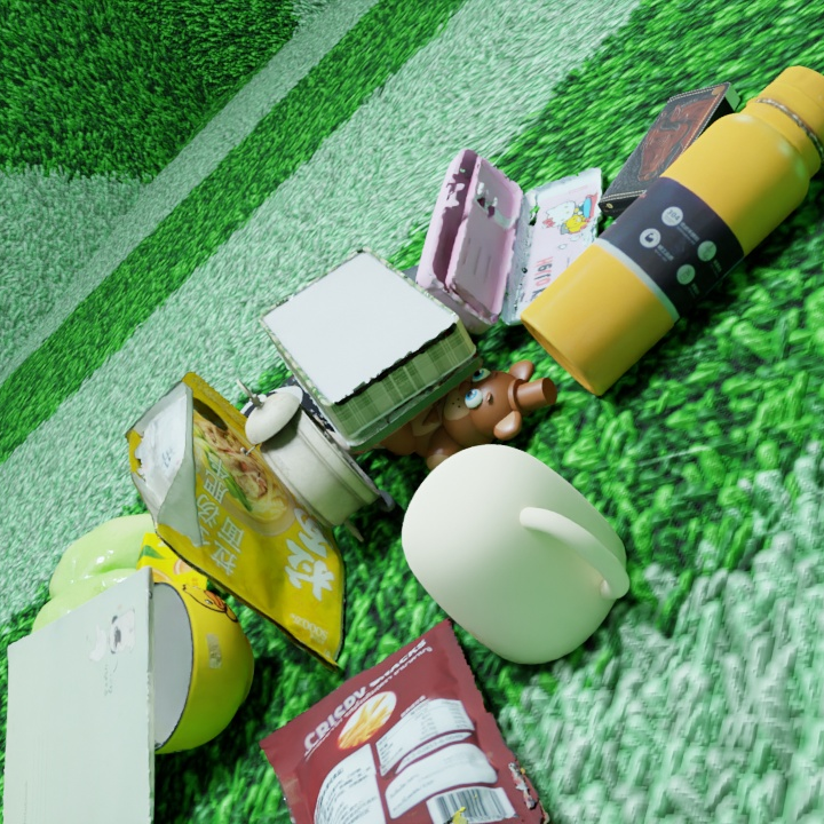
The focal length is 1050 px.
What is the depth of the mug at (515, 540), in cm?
56.0
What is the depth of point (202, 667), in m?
0.711
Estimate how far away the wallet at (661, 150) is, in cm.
83.4
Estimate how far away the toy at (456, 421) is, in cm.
74.3
